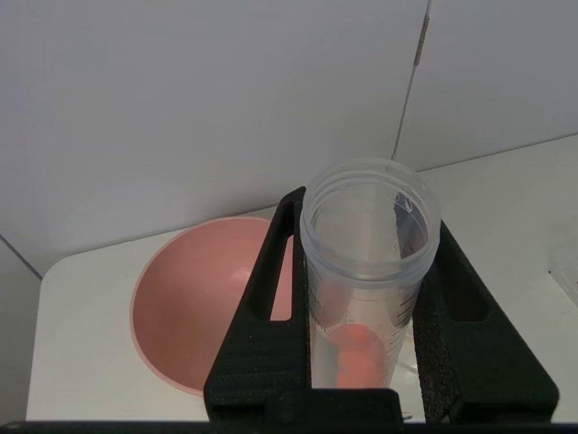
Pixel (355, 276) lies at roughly 8.6 cm from the camera.
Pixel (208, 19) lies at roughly 28.0 cm from the camera.
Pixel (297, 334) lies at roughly 7.5 cm from the camera.
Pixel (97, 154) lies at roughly 33.5 cm from the camera.
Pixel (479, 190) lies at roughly 45.6 cm from the camera.
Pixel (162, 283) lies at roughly 32.9 cm from the camera.
